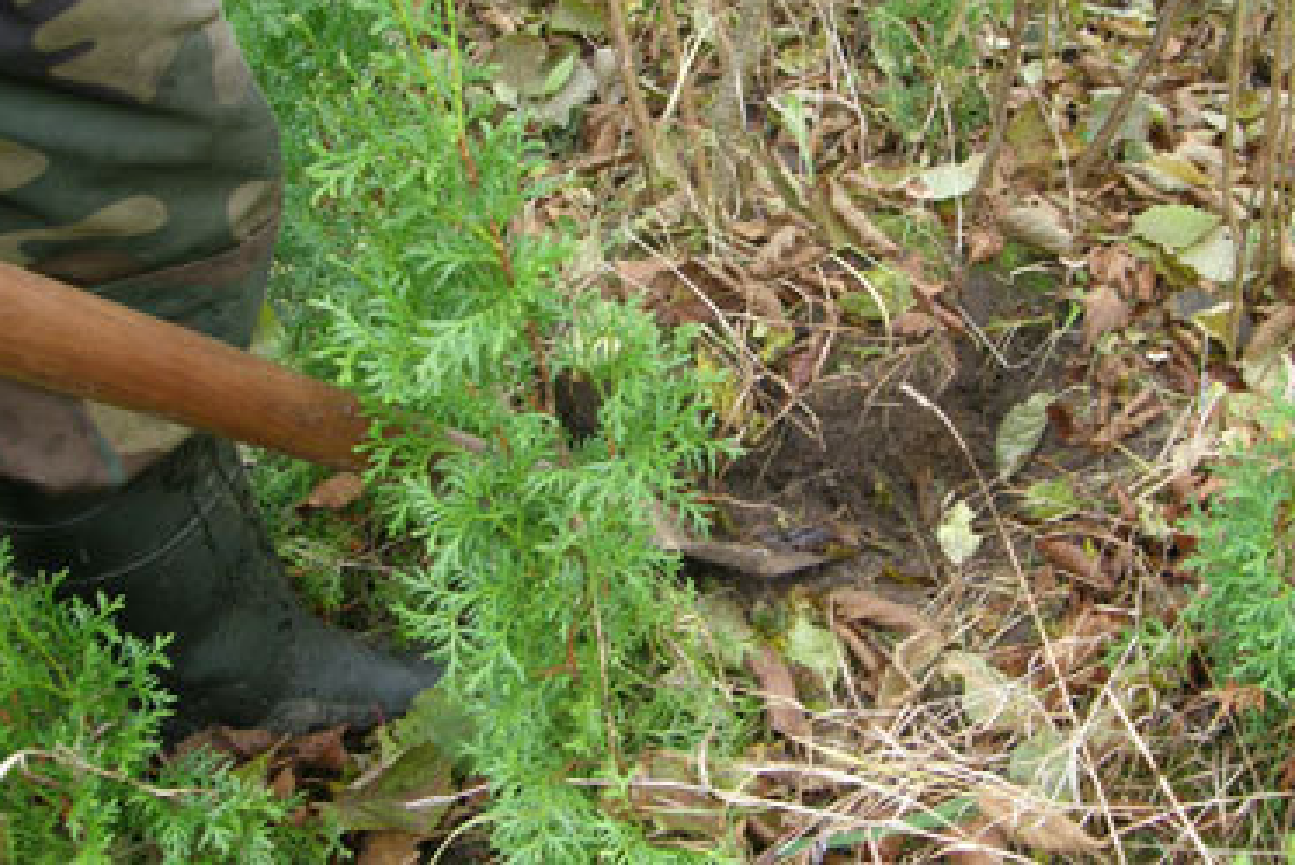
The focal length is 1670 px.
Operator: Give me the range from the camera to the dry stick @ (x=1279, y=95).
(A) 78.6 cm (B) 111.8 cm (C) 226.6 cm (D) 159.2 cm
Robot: B
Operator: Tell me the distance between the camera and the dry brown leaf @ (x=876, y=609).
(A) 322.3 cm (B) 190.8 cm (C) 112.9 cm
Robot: C
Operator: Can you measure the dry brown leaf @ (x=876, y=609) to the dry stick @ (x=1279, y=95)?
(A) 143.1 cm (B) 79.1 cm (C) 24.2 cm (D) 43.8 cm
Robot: D
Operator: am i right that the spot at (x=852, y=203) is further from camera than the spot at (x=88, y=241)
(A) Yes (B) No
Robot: A
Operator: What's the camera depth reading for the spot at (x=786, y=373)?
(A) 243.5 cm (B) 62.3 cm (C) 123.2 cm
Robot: C
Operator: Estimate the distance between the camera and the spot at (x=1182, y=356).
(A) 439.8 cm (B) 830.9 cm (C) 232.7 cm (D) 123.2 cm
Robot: D
